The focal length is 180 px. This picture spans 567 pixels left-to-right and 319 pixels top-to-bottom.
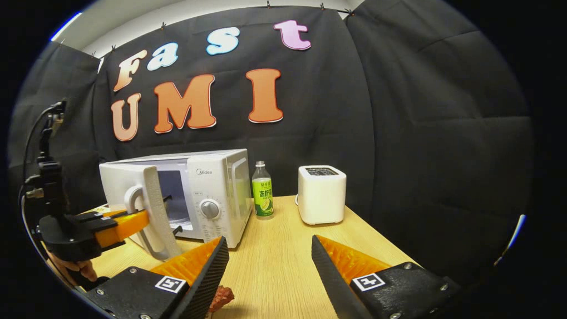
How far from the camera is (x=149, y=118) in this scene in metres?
0.69

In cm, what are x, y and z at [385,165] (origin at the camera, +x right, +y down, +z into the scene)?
(48.6, 3.2, 74.1)

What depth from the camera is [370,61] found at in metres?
0.72

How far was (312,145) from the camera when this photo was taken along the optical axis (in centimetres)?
77.6

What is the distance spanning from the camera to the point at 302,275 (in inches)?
10.21

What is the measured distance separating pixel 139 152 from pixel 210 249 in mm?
934

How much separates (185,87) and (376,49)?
1012 millimetres

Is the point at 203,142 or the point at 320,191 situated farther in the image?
the point at 203,142

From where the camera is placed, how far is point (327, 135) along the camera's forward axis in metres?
0.78

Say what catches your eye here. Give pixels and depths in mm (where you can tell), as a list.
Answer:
- white toaster (320,194): 444 mm
- food (220,295)
- green-labelled bottle (261,196): 526 mm
- wooden worktop (271,266): 291 mm

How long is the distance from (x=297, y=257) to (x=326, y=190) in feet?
0.67

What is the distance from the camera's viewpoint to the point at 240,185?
426 millimetres

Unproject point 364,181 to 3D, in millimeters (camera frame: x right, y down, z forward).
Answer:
(406, 120, 809)

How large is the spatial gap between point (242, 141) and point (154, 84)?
2.061 feet

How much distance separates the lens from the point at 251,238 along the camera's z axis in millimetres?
412

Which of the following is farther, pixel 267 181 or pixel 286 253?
pixel 267 181

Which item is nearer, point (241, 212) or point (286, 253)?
point (286, 253)

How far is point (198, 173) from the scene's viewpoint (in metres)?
0.31
